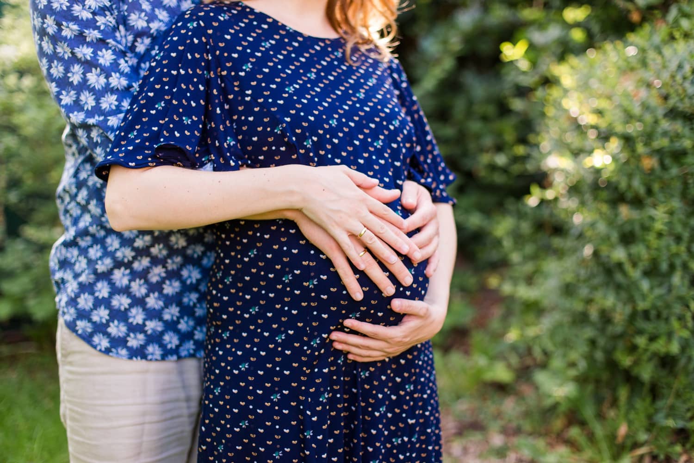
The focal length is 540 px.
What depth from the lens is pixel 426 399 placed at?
4.82ft

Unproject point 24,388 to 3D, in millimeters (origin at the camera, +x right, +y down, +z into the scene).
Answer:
(-1735, 843, 2916)

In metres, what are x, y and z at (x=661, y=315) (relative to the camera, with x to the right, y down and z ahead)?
(1.28, 0.34, 2.20)

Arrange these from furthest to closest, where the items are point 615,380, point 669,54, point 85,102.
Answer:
point 615,380
point 669,54
point 85,102

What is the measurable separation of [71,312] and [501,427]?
235cm

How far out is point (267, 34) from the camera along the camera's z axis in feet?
4.46

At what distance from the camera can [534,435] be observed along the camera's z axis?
9.21ft

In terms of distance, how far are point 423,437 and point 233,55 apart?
3.58 ft

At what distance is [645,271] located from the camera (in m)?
2.27

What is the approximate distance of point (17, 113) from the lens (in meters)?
2.89

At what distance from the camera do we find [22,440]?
2.52 meters

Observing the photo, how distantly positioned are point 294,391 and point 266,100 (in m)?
0.69

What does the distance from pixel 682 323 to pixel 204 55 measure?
6.63 ft

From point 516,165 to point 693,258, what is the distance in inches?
52.4

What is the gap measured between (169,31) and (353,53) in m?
0.53

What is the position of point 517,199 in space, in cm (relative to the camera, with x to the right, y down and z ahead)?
(125, -23, 397)

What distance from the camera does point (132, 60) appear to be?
1300 millimetres

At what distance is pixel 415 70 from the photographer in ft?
13.2

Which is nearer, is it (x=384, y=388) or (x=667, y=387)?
(x=384, y=388)

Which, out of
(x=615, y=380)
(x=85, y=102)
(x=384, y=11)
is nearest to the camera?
(x=85, y=102)

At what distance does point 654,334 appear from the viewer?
2215 mm

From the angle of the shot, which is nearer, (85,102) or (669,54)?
(85,102)

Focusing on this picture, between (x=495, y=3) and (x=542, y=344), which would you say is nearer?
(x=542, y=344)
